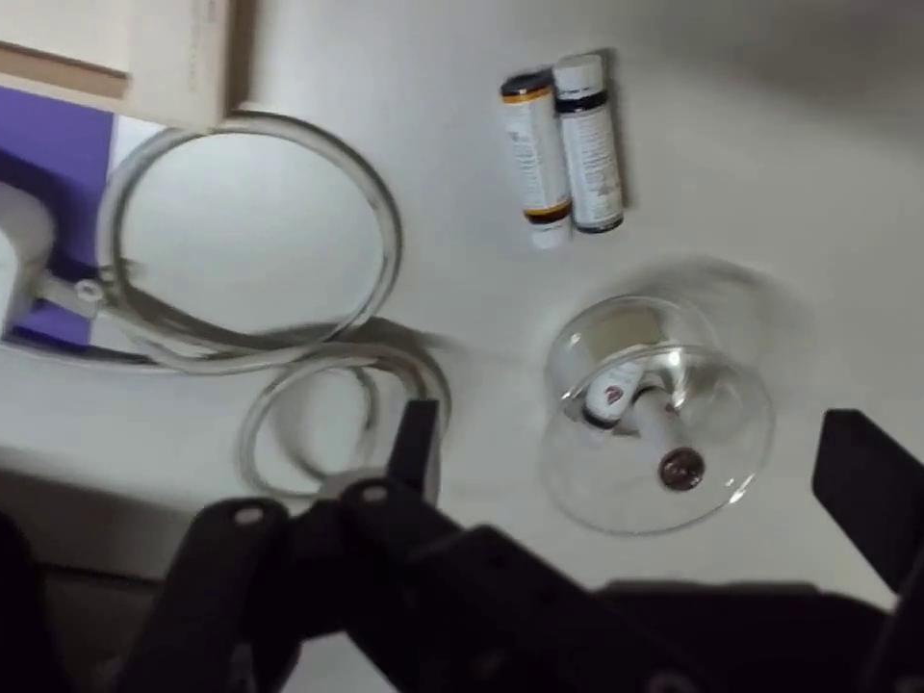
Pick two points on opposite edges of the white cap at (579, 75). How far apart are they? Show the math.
Physical span ≈ 2.2 cm
Edge pixels: (554, 80), (603, 72)
Span in pixels = √((603 - 554)² + (80 - 72)²) = 50 px
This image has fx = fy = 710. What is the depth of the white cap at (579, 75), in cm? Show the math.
Depth = focal length × physical span / span in pixels = 710 × 2.2 / 50 = 31.2 cm
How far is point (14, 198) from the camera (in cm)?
32.1
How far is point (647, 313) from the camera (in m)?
0.364
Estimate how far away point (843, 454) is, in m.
0.149
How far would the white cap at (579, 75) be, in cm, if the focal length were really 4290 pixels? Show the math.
Depth = focal length × physical span / span in pixels = 4290 × 2.2 / 50 = 188.8 cm
